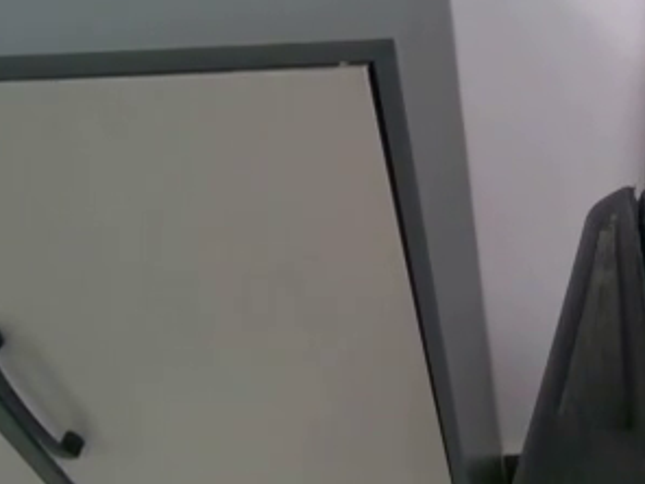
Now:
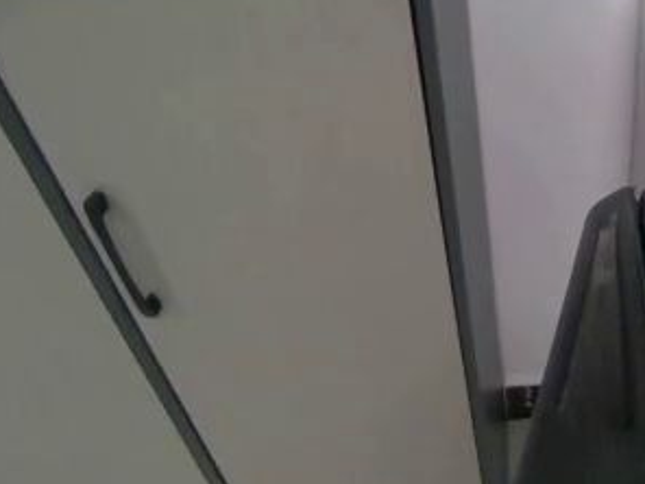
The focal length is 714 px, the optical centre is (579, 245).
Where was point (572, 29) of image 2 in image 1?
[577, 80]
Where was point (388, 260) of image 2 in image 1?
[360, 389]
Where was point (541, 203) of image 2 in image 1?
[542, 268]
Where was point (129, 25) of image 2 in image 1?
[5, 131]
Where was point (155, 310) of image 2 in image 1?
[75, 450]
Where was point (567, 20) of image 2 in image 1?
[572, 70]
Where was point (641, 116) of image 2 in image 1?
out of view
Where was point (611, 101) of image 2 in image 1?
[622, 158]
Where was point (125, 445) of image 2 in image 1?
out of view
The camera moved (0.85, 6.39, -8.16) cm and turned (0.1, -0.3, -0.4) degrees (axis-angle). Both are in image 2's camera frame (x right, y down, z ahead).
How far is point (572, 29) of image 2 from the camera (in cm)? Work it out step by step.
Same point in image 1: (577, 80)
Lens distortion: small
With the camera's turn undone = (577, 80) rotated by (-0.1, 0.3, 0.4) degrees = (582, 81)
Parallax in y = 81 - 29 = 52 px
Pixels from centre = 81 - 245 = -164 px
Depth = (focal length · move down - pixels from centre · move ahead) / parallax = (714 · 6.39 - (-164) · (-8.16)) / 52 = (4562.46 - 1338.24) / 52 = 3224.22 / 52 = 62.0 cm
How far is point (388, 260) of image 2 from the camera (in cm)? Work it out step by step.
Same point in image 1: (360, 389)
Lens distortion: small
With the camera's turn undone = (360, 389) rotated by (-0.1, 0.3, 0.4) degrees = (363, 389)
Parallax in y = 389 - 260 = 129 px
Pixels from centre = 389 - 245 = 144 px
Depth = (focal length · move down - pixels from centre · move ahead) / parallax = (714 · 6.39 - 144 · (-8.16)) / 129 = (4562.46 - (-1175.04)) / 129 = 5737.5 / 129 = 44.5 cm
